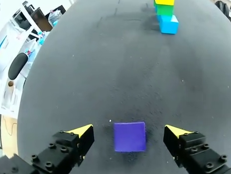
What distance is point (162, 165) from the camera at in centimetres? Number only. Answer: 9.4
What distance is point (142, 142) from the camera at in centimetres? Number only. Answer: 8.7
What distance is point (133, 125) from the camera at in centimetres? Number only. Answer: 9.4
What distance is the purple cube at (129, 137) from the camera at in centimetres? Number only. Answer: 9.1
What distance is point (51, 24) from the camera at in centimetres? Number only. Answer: 142.1
